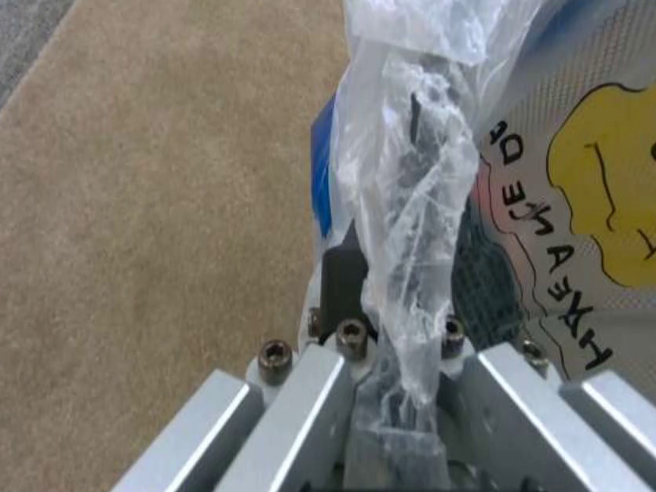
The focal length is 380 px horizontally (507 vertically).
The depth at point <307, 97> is 535 millimetres.
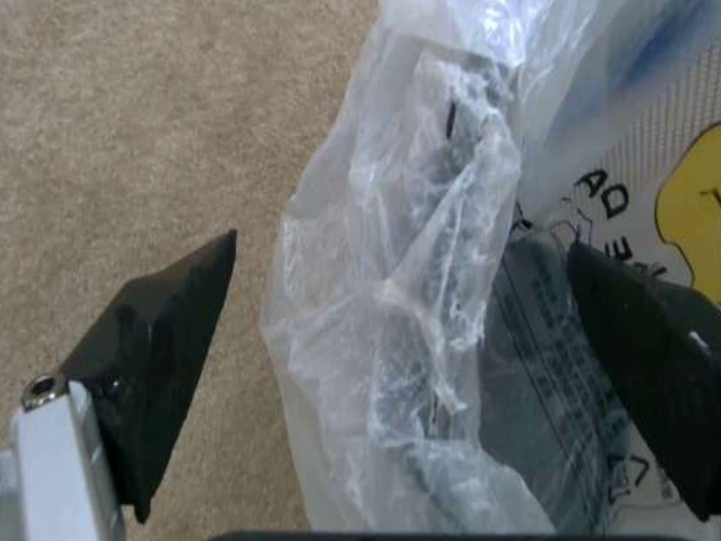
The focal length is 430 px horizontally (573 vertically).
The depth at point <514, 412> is 319 millimetres.
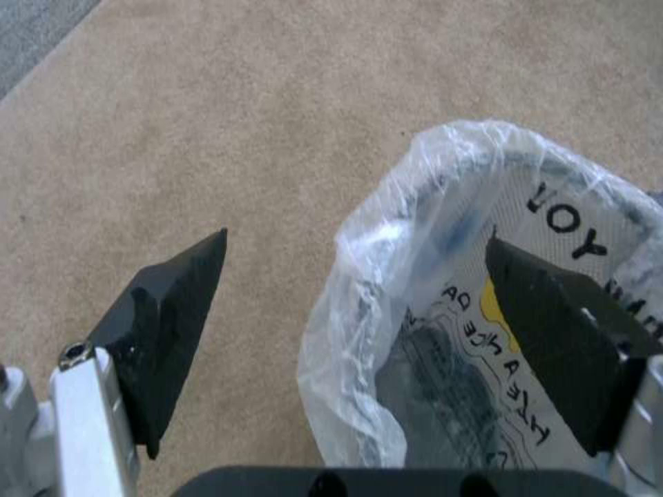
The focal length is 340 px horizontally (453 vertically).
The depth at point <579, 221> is 242 millimetres.
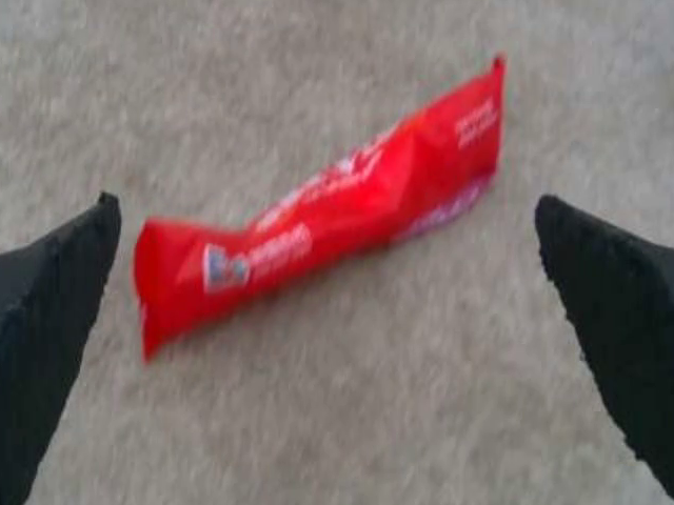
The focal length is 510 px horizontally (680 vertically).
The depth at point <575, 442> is 244 millimetres.
